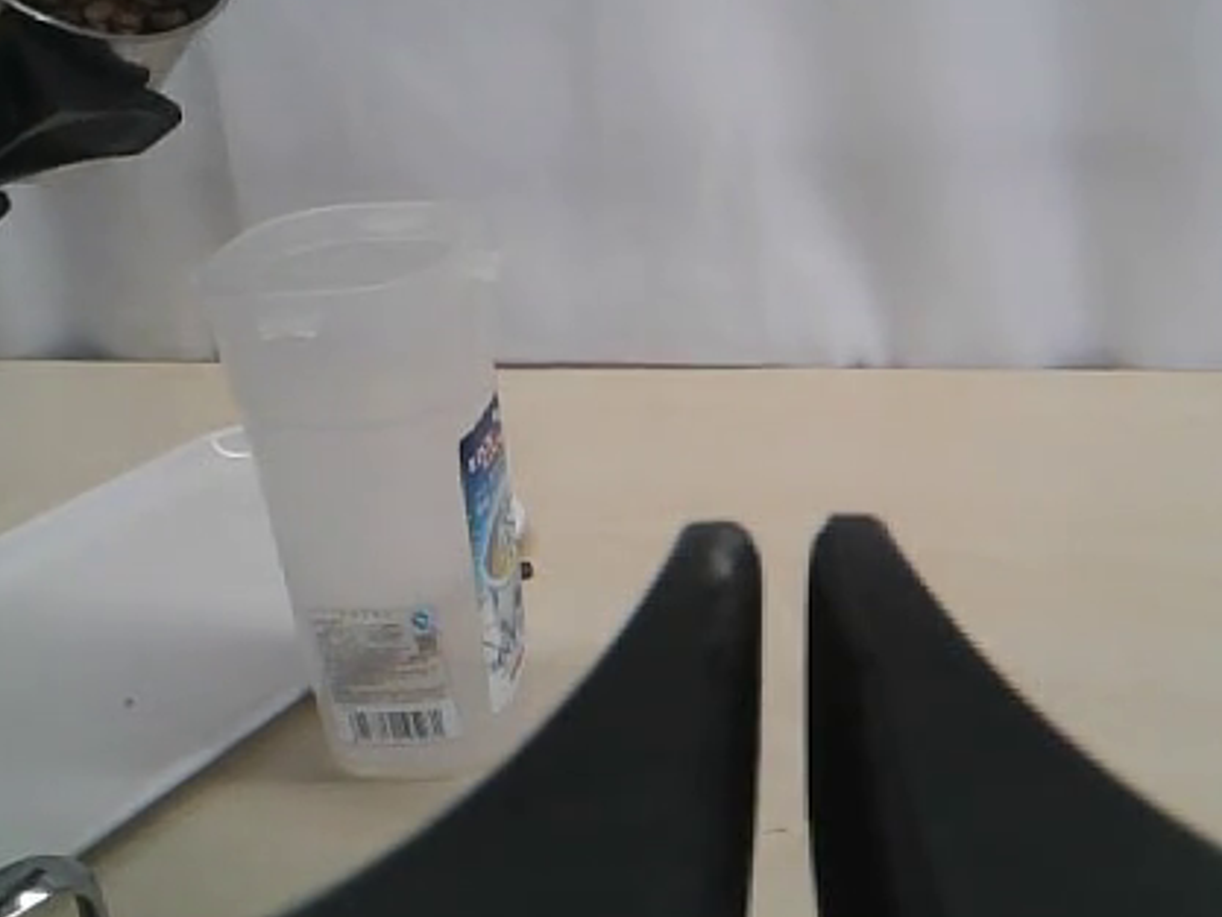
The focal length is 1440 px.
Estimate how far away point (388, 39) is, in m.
0.69
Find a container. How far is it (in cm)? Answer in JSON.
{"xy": [373, 484], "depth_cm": 40.3}
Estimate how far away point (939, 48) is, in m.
0.65
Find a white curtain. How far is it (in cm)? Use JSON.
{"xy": [974, 1], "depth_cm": 64.2}
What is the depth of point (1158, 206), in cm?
66.4
